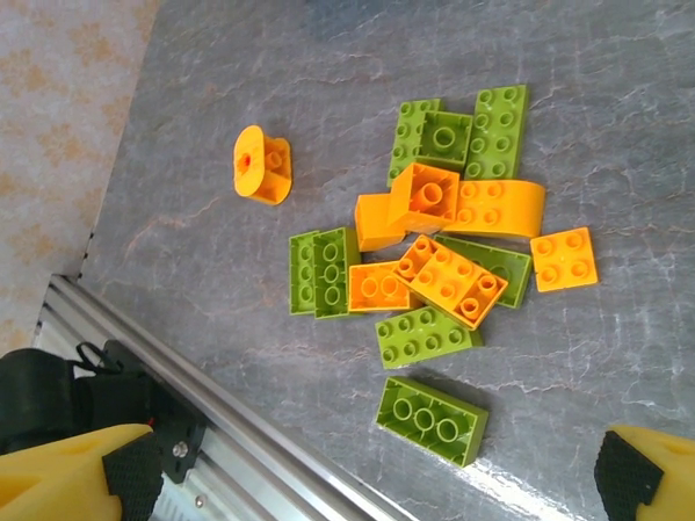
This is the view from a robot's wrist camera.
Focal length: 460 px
1. If the two vertical halves of the frame changed places, would the orange brick at (563,254) be found to the right of the centre line?
no
2. Sweeping a sheet leftward across the whole view, which ends up covered first: the green brick at (439,422) or the lime green lego at (333,246)?
the green brick
3. From the camera's view, which of the two is not the rightmost: the orange brick at (563,254) or the lime green lego at (333,246)?
the lime green lego
